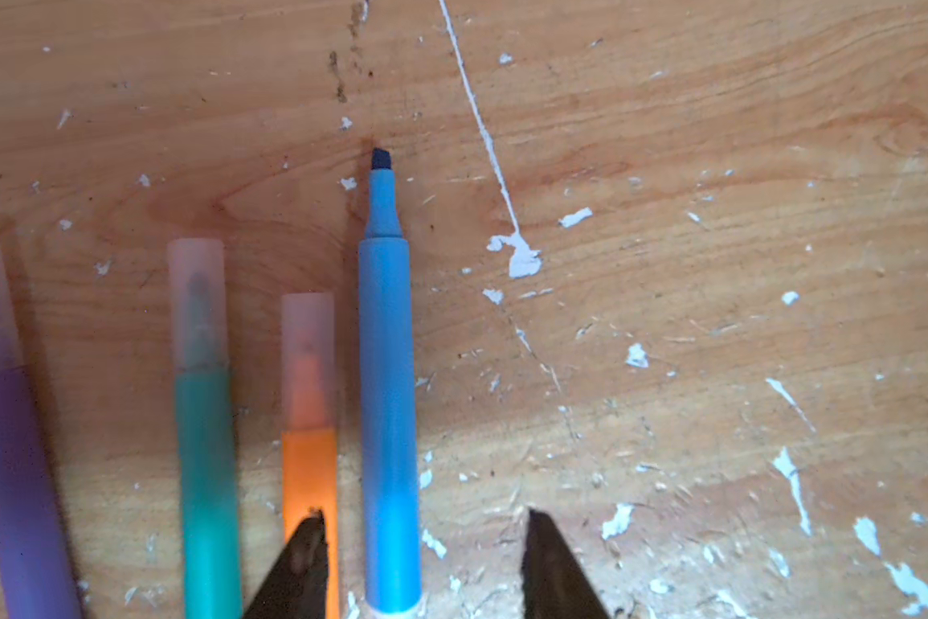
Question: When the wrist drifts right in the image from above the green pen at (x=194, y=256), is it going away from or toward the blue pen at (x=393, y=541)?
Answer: Toward

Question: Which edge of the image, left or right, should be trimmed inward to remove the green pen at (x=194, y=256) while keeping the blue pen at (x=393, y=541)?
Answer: Left

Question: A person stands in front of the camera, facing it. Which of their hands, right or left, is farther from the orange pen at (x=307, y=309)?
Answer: Left

